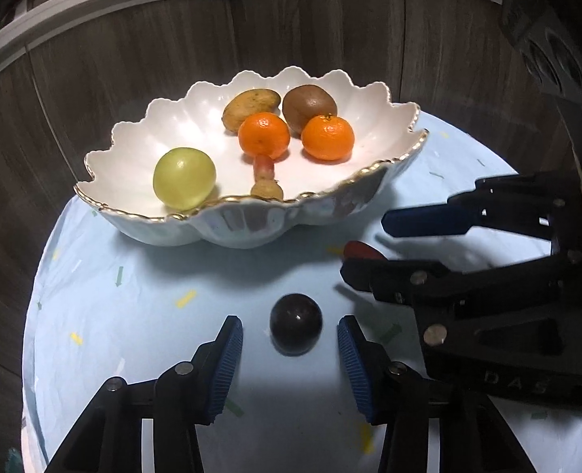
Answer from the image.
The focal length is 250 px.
[request] Estimate depth: the spot at pixel (409, 125). Give it in mm.
[reply] 162 millimeters.
[request] Distance of the spot at pixel (461, 177) from the lens in mm?
[reply] 210 millimeters.
[request] Estimate the true distance between the spot at pixel (316, 134) and the spot at pixel (461, 177). Give it in mm.
[reply] 157 millimeters.
[request] At what distance from the camera does the spot at pixel (376, 355) appear in mm?
[reply] 79 millimeters.
